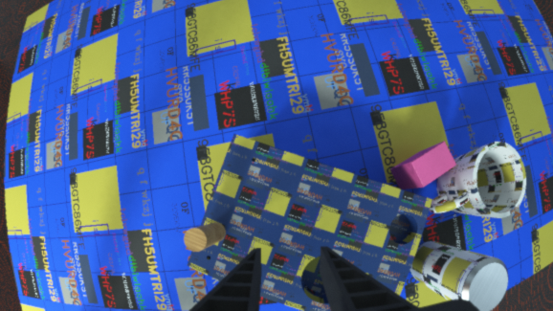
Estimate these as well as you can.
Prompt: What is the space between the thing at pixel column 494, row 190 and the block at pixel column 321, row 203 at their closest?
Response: 0.8 centimetres.

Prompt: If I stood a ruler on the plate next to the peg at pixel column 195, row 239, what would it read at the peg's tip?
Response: 6.0 centimetres.

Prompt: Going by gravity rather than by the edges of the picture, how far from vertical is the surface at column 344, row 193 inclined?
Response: 90°.

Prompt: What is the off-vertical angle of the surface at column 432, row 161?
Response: 90°.

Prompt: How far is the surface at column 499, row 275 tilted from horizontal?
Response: 0°.

